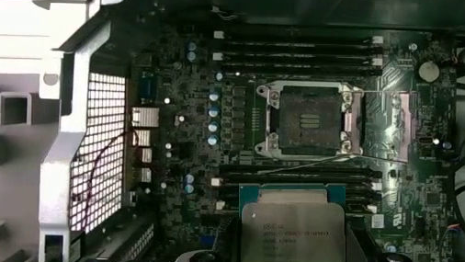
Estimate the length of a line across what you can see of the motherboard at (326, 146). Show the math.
Physical size ~ 29.8 cm
Endpoints: (136, 136), (453, 153)
Size in pixels = sqrt((453 - 136)**2 + (153 - 136)**2) = 317 px
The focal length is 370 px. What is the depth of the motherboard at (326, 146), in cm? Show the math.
Depth = focal length * physical size / size in pixels = 370 * 29.8 / 317 = 34.8 cm
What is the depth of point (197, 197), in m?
0.347
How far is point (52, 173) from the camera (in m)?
0.197
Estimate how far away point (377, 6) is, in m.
0.266
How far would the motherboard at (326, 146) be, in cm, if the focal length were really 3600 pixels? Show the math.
Depth = focal length * physical size / size in pixels = 3600 * 29.8 / 317 = 338.4 cm
